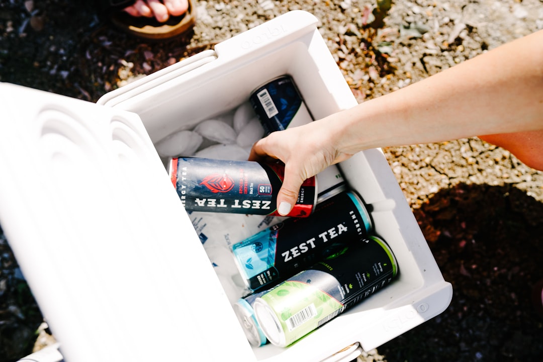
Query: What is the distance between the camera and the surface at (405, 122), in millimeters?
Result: 405 millimeters
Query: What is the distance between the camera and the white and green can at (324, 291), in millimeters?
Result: 457 millimeters
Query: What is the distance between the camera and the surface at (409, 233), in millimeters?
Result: 469 millimeters
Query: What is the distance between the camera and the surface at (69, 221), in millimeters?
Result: 308 millimeters
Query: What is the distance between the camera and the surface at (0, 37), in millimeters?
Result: 630 millimeters
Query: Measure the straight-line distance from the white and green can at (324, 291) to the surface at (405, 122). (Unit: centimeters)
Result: 18.0 centimeters
